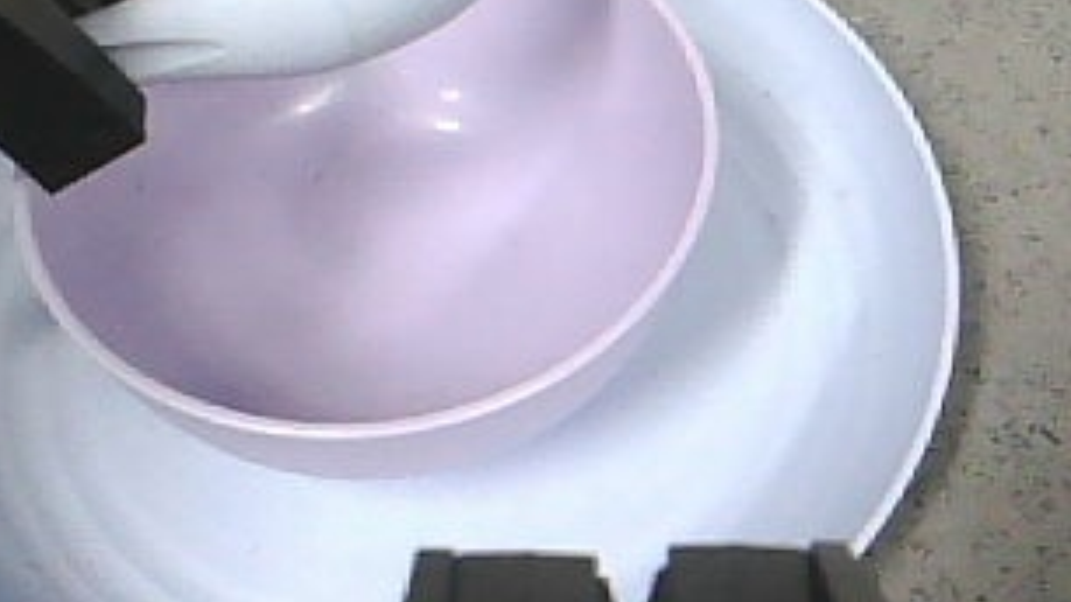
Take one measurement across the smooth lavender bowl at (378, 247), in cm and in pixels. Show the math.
Real size ~ 12.3 cm
Endpoints: (105, 363), (711, 107)
Apparent size = sqrt((711 - 105)**2 + (363 - 107)**2) = 658 px
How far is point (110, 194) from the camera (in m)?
0.351
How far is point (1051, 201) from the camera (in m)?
0.403
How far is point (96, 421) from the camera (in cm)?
35.6
